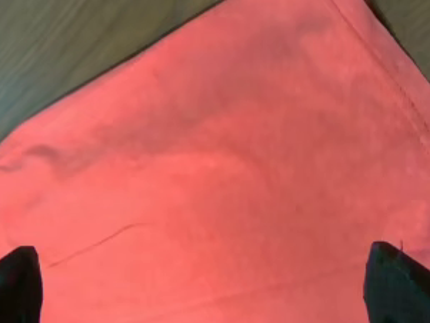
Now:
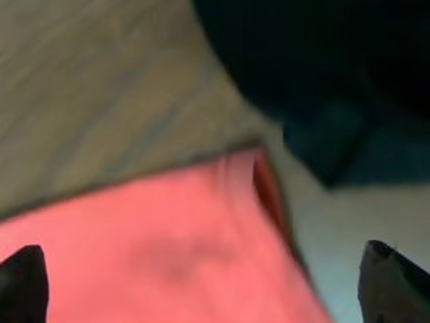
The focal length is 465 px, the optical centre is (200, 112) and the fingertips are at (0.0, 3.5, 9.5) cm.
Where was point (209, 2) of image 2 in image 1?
out of view
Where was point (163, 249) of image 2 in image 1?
[273, 35]
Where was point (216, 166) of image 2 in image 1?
out of view
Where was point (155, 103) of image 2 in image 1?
out of view
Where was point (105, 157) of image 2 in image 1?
out of view
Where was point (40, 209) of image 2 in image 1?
[173, 32]
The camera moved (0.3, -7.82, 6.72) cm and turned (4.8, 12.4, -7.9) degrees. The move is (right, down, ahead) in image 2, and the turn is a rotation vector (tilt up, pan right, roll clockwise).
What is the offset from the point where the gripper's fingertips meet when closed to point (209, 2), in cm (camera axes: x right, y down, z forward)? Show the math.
Same point in image 1: out of view, so can't triangulate
Depth ≈ 18.9 cm
Right of the camera = (x − centre x) × depth / focal length = (209 − 200) × 18.9 / 465 = 0.4 cm
Down from the camera = (y − centre y) × depth / focal length = (2 − 112) × 18.9 / 465 = -4.5 cm
From the fingertips = (right, down, depth) − fingertips = (0.4, -4.5, 18.9) − (0.0, 3.5, 9.5) = (0.4, -8.0, 9.4) cm
Between the fingers? no
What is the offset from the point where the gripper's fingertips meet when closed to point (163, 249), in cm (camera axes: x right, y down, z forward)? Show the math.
Same point in image 1: (273, 35)
Lens distortion: small
With the camera's turn undone = (273, 35) rotated by (-4.8, -12.4, 7.9) degrees = (179, 79)
Disparity in y = 79 − 249 = -170 px
Pixels from centre = 79 − 112 = -33 px
Depth = (focal length × move down − pixels from centre × move ahead) / disparity = (465 × (-7.82) − (-33) × 6.72) / (-170) = (-3636.3 − (-221.76)) / (-170) = -3414.54 / (-170) = 20.1 cm
Right of the camera = (x − centre x) × depth / focal length = (163 − 200) × 20.1 / 465 = -1.6 cm
Down from the camera = (y − centre y) × depth / focal length = (249 − 112) × 20.1 / 465 = 5.9 cm
From the fingertips = (right, down, depth) − fingertips = (-1.6, 5.9, 20.1) − (0.0, 3.5, 9.5) = (-1.6, 2.4, 10.6) cm
Between the fingers? no
